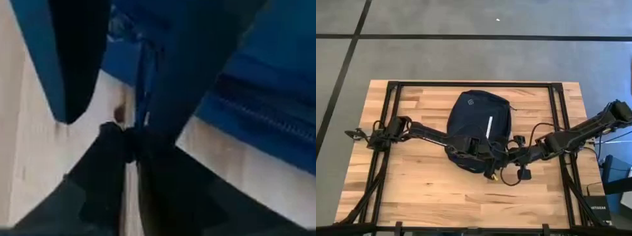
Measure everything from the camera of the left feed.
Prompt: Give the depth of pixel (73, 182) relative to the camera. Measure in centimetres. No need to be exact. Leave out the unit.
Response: 7

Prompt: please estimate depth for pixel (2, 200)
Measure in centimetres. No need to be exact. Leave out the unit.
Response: 19

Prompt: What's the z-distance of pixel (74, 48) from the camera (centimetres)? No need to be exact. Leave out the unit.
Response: 8

